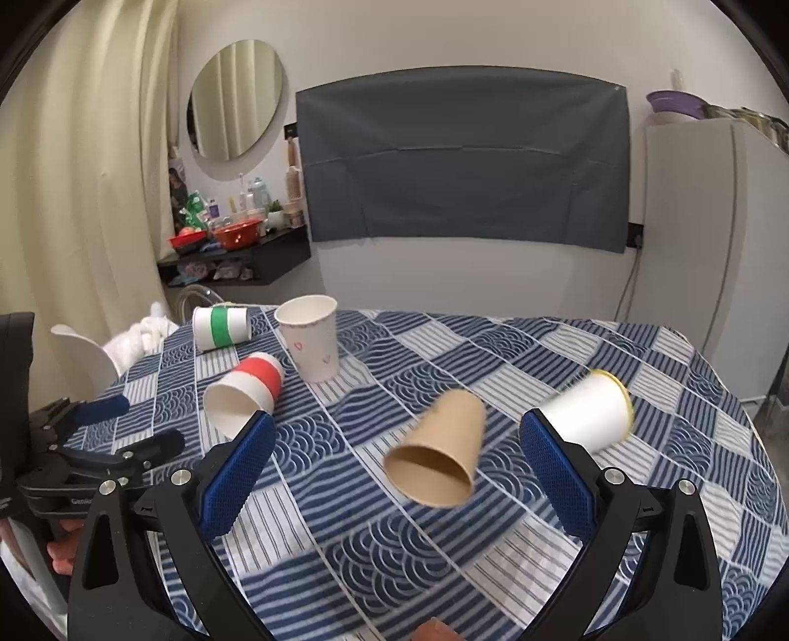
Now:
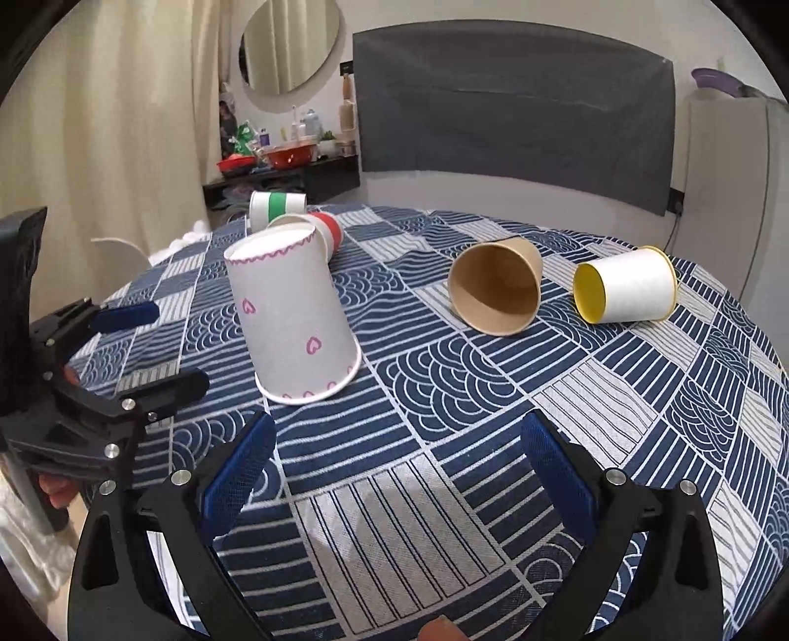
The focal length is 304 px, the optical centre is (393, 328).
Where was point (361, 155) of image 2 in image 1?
[310, 225]
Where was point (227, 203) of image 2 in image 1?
[181, 280]
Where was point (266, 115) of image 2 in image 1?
[215, 182]
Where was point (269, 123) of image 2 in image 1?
[218, 191]
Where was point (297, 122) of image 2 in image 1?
[245, 191]
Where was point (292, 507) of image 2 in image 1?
out of view
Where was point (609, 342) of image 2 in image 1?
hidden
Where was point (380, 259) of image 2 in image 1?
[323, 403]
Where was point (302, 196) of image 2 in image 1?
[244, 310]
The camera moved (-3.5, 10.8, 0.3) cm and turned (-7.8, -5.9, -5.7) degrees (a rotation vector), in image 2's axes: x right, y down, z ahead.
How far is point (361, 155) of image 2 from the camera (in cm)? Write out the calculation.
Same point in image 1: (310, 225)
Lens distortion: too large to triangulate
Depth ≈ 102.3 cm
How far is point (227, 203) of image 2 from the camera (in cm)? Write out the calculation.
Same point in image 1: (181, 280)
Lens distortion: too large to triangulate
Depth ≈ 107.4 cm
